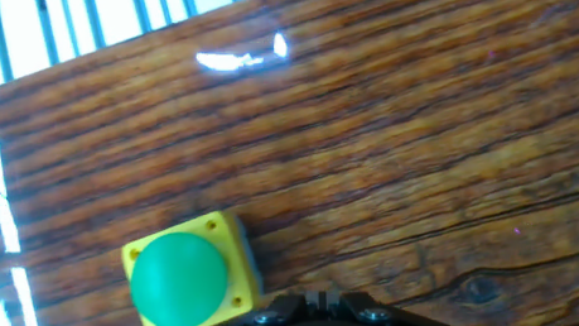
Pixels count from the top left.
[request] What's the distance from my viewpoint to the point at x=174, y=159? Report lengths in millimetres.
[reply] 461 millimeters
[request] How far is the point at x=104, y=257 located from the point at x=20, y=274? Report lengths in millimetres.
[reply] 65 millimeters
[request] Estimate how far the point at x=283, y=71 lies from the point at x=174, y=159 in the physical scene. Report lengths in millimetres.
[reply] 111 millimeters
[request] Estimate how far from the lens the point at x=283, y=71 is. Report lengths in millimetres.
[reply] 461 millimeters
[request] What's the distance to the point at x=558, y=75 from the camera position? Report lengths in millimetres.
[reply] 439 millimeters
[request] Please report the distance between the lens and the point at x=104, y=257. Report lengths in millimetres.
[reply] 457 millimeters
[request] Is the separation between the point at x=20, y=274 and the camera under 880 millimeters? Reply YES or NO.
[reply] YES
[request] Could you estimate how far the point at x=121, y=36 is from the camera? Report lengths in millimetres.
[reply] 478 millimeters
